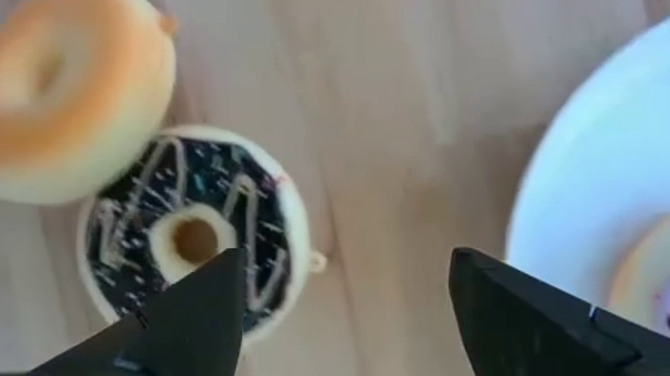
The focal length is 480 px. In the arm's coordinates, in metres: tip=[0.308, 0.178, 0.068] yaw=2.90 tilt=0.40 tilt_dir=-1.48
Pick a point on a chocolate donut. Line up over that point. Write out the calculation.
Chocolate donut: at (195, 232)
Spot straight below the gripper: (368, 243)
Gap right in the image ~ -0.060 m
Gap up in the image ~ 0.006 m
Image right, in the arm's axes = (cos(yaw), sin(yaw)) = (cos(2.90), sin(2.90)) = (-0.971, 0.239)
Image up, in the arm's axes = (-sin(yaw), cos(yaw)) = (-0.239, -0.971)
Move = gap right * image right + gap up * image up = -0.060 * (-0.971, 0.239) + 0.006 * (-0.239, -0.971) = (0.057, -0.020) m
Goal = tip + move = (0.308, 0.178) + (0.057, -0.020) = (0.365, 0.158) m
Distance to move = sqrt(0.057**2 + (-0.020)**2) = 0.060 m
Lined up already (within 0.02 m)? 0.060 >= 0.02, so no
